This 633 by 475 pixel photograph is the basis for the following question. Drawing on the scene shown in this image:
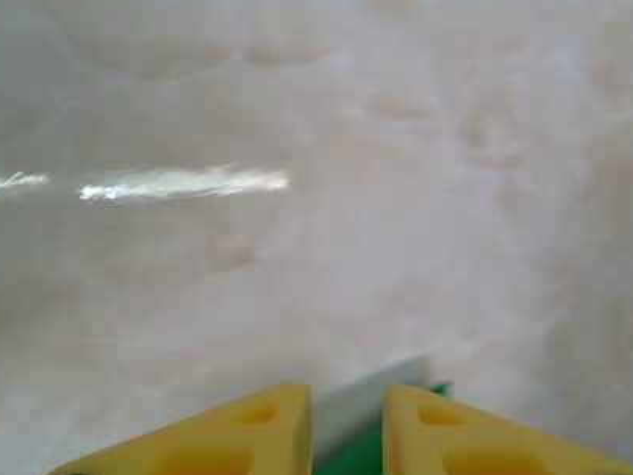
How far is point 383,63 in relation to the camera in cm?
15.4

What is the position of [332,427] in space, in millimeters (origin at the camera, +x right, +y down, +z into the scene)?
(4, 48, 160)

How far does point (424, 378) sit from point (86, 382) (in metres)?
0.098

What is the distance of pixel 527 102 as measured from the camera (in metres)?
0.196

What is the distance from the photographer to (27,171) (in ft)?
0.348

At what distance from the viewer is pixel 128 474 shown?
2.67 inches

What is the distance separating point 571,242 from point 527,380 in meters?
0.053

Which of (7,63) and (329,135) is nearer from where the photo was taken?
(7,63)

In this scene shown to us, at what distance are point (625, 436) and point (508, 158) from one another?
16.2 centimetres

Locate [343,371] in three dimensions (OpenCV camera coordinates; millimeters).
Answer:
(7, 34, 160)

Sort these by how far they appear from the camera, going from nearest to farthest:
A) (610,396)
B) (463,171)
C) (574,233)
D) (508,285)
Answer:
(463,171), (508,285), (574,233), (610,396)

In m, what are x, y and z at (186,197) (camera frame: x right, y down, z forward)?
(-0.026, -0.008, 0.126)

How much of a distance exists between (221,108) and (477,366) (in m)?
0.120

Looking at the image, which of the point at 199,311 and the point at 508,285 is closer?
the point at 199,311

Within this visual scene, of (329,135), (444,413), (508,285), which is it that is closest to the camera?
(444,413)

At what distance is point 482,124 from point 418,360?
73mm

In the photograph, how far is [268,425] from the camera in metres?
0.078

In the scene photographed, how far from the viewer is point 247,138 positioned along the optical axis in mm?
132

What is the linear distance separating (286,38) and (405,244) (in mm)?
65

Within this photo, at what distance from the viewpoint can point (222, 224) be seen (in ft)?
0.431

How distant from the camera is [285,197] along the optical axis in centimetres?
14.1

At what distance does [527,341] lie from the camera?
21.4 centimetres
